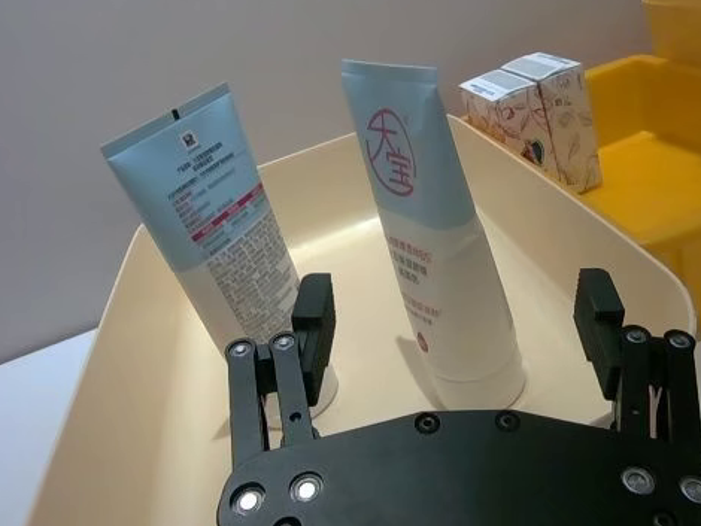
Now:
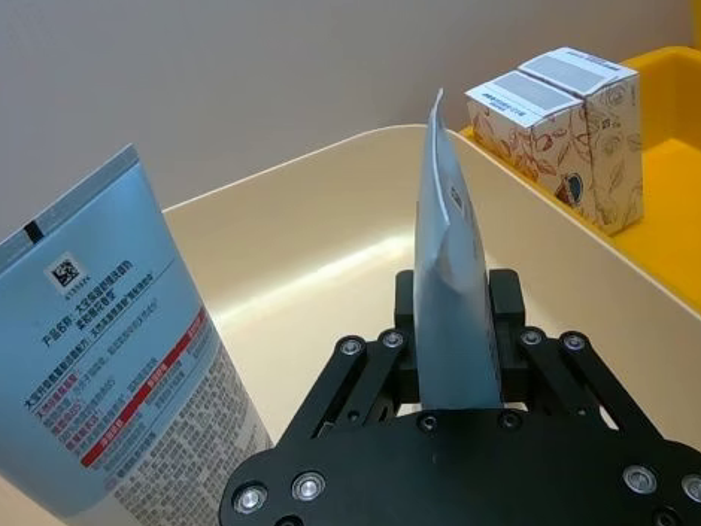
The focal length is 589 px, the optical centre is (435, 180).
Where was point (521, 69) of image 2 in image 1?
[503, 68]
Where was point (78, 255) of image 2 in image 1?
[195, 133]
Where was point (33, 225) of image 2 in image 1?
[175, 111]
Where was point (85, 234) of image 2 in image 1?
[199, 123]
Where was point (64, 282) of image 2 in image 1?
[188, 144]
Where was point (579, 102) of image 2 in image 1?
[534, 84]
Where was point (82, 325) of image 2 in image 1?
[195, 169]
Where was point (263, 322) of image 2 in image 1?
[310, 260]
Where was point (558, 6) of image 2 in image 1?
[540, 25]
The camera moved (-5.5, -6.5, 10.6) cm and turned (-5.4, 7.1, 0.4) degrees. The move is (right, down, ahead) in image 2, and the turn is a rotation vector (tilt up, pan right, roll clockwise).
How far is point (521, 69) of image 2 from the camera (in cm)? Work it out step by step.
Same point in image 1: (503, 68)
Lens distortion: small
Corrected for the turn = (503, 68) rotated by (5.4, -7.1, -0.4) degrees = (429, 10)
Shift in x = 429 - 521 = -92 px
Pixels from centre = 429 - 435 = -6 px
Depth = (focal length * move right - pixels from centre * move ahead) / shift = (589 * (-5.5) - (-6) * 10.6) / (-92) = (-3239.5 - (-63.6)) / (-92) = -3175.9 / (-92) = 34.5 cm
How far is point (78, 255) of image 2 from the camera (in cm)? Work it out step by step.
Same point in image 1: (195, 133)
Lens distortion: small
Corrected for the turn = (195, 133) rotated by (5.4, -7.1, -0.4) degrees = (101, 74)
Shift in y = 74 - 255 = -181 px
Pixels from centre = 74 - 180 = -106 px
Depth = (focal length * move down - pixels from centre * move ahead) / shift = (589 * (-6.5) - (-106) * 10.6) / (-181) = (-3828.5 - (-1123.6)) / (-181) = -2704.9 / (-181) = 14.9 cm
